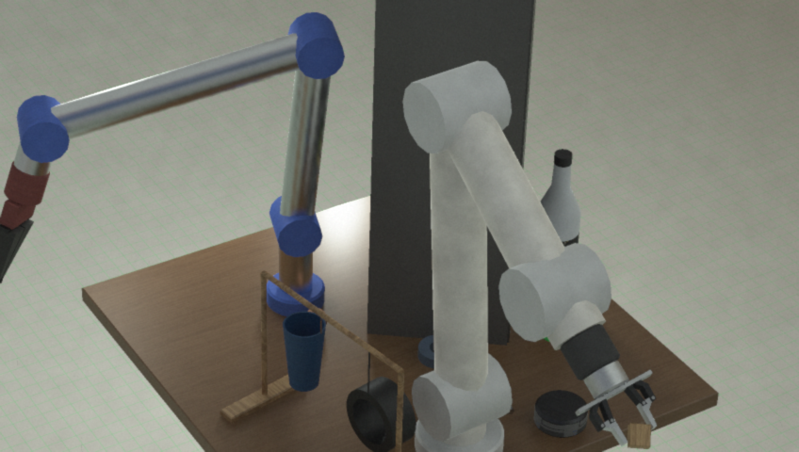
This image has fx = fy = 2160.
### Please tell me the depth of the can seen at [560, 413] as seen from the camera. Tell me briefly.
Somewhere near 3.43 metres.

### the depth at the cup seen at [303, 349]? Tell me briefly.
Roughly 3.30 metres from the viewpoint.

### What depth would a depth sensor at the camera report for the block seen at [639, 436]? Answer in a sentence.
Its depth is about 2.96 metres.

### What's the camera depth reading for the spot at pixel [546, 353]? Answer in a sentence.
The camera is 3.62 metres from the spot at pixel [546, 353].

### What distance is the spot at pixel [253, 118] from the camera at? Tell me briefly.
Looks like 5.74 metres.

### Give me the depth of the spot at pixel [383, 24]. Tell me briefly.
Maybe 3.30 metres.

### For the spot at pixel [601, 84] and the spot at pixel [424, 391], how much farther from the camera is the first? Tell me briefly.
2.61 metres farther.

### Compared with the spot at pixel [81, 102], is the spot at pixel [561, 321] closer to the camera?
Yes

